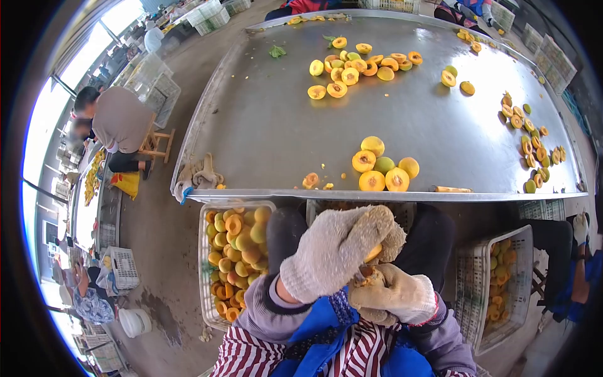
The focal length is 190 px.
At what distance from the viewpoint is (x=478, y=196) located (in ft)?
1.26

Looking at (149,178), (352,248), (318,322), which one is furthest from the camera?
(149,178)

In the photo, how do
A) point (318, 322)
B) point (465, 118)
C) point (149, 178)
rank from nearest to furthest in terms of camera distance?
point (318, 322) → point (465, 118) → point (149, 178)

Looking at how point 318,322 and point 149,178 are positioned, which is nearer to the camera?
point 318,322

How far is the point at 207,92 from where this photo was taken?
2.247ft

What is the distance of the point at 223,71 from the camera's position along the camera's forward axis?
757 mm

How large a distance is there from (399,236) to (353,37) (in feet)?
3.04

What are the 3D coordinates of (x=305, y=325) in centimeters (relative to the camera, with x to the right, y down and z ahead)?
(-2.4, 28.2, 33.1)

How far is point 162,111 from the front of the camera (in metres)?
1.41

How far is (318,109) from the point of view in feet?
1.95

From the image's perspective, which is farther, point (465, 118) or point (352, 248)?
point (465, 118)

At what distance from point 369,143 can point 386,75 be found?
30.8 centimetres

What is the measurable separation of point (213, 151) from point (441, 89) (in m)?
0.88

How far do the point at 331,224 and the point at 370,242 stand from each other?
38mm

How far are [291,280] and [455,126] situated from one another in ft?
2.15

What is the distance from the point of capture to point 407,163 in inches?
18.18

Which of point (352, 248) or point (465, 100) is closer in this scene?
point (352, 248)

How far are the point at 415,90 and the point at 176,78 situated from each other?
260.1 cm

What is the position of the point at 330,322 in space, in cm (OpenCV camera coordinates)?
(2.6, 26.7, 32.1)

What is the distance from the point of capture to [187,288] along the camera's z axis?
909 millimetres

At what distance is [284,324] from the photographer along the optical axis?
0.668 ft

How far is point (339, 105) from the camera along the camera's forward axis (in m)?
0.59

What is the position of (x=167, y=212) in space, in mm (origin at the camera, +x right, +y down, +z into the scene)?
(-1074, 162, 1072)
